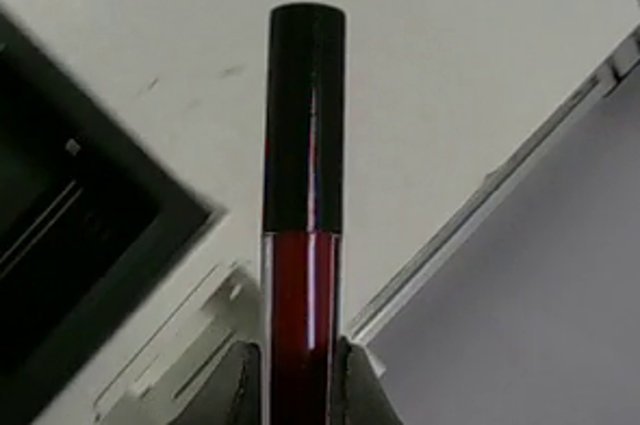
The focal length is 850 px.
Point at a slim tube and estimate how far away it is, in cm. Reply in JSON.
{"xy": [302, 204], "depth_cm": 13.7}
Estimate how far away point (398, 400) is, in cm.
53.3
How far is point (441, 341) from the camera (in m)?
0.55
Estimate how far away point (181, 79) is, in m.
0.41
